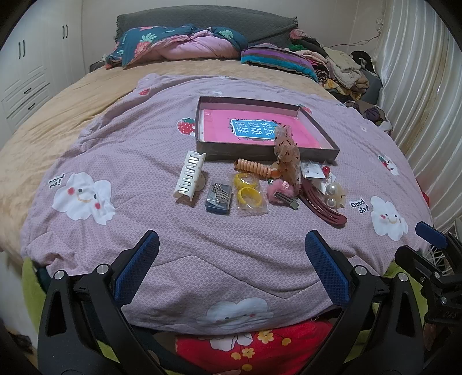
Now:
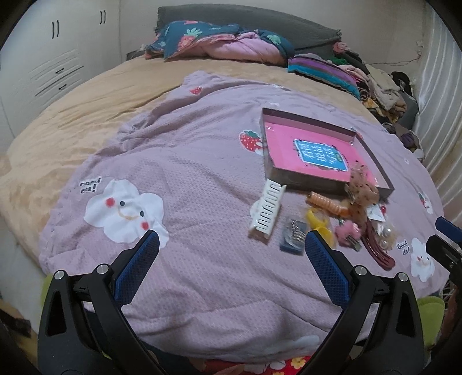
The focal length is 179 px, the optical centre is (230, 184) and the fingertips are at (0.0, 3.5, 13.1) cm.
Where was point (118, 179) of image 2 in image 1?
[77, 172]
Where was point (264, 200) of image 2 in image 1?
[185, 167]
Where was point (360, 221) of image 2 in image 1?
[292, 179]
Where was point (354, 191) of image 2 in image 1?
[278, 150]
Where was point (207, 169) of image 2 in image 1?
[144, 153]
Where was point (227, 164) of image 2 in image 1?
[163, 147]
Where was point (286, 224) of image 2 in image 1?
[211, 188]
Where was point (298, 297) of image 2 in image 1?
[223, 252]
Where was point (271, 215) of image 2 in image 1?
[192, 179]
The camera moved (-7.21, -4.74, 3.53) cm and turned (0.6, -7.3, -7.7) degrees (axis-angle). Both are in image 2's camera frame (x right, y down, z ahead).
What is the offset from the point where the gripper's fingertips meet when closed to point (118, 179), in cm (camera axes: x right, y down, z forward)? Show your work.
In image 1: (77, 172)
Lens distortion: too large to triangulate
Depth by eye ~ 24.5 cm
Right of the camera ~ -17.9 cm
Down from the camera ~ -0.7 cm
From the fingertips = (right, down, depth) - fingertips = (-17.9, -0.7, 24.5) - (0.0, 3.5, 13.1) = (-17.9, -4.2, 11.4) cm
Between the fingers? no
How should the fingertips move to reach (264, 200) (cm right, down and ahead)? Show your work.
In image 1: (185, 167)
Lens distortion: small
With the camera's turn undone = (185, 167) rotated by (-0.6, 7.3, 7.7) degrees = (211, 165)
Shift in x = 211 - 264 = -53 px
Pixels from centre = 211 - 230 = -19 px
Depth = (focal length * move right - pixels from centre * move ahead) / shift = (179 * (-7.21) - (-19) * 3.53) / (-53) = (-1290.59 - (-67.07)) / (-53) = -1223.52 / (-53) = 23.1 cm
Right of the camera = (x - centre x) * depth / focal length = (264 - 230) * 23.1 / 179 = 4.4 cm
Down from the camera = (y - centre y) * depth / focal length = (200 - 184) * 23.1 / 179 = 2.1 cm
From the fingertips = (right, down, depth) - fingertips = (4.4, 2.1, 23.1) - (0.0, 3.5, 13.1) = (4.4, -1.4, 10.0) cm
Between the fingers? no
